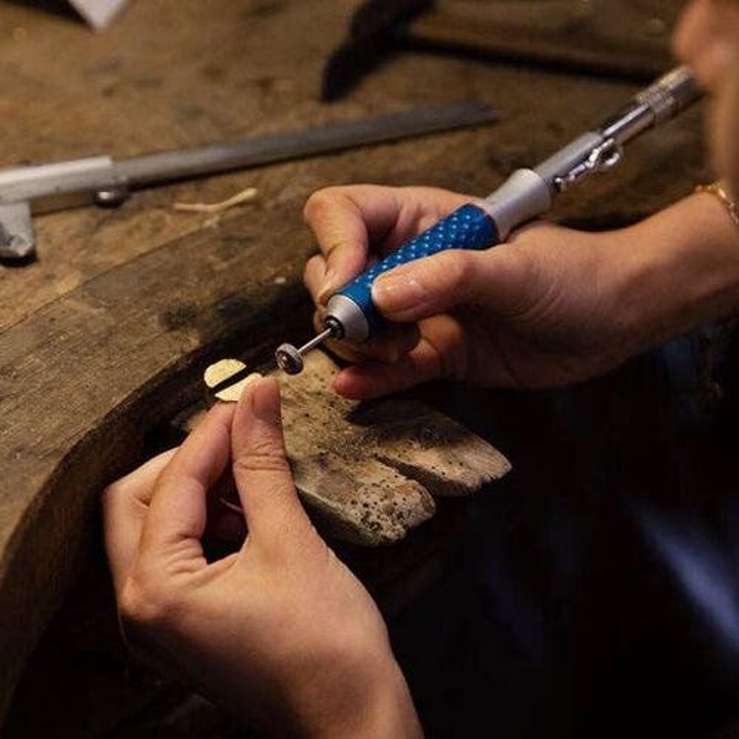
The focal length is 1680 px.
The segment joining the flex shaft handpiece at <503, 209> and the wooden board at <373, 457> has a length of 11.2 cm.
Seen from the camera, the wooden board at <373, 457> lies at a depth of 59.9 cm.
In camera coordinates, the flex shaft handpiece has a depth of 63.8 cm.
